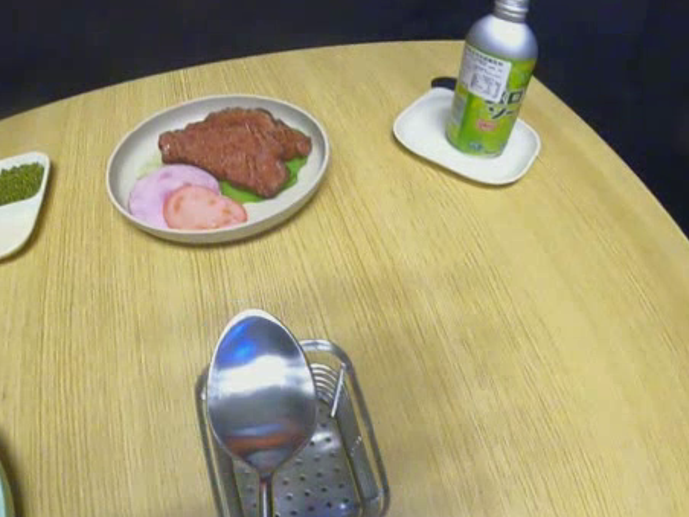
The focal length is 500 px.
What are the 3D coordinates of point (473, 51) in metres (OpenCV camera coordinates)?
(0.110, -0.197, 0.370)

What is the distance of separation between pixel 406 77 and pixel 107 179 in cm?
37.3

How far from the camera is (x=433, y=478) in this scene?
0.282m

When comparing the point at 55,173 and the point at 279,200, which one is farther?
the point at 55,173

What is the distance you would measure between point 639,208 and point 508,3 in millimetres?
254

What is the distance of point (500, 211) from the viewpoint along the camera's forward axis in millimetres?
426

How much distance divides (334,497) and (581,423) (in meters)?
0.180

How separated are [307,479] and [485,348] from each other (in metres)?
0.161

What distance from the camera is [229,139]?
1.497ft

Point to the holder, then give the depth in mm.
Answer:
(333,482), 276 mm

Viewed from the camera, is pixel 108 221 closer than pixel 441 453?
No

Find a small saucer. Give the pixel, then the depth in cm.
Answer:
(427,134), 48.8 cm

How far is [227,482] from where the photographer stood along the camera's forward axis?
0.272m

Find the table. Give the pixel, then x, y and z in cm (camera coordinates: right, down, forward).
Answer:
(546, 345), at (15.1, 6.7, 34.3)

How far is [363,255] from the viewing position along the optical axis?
1.294ft

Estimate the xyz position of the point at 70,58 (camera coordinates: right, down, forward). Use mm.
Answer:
(-366, -346, 583)

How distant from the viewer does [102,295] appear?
0.372 metres

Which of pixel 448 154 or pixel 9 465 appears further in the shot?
pixel 448 154

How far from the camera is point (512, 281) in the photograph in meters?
0.379

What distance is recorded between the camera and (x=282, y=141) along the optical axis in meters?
0.459
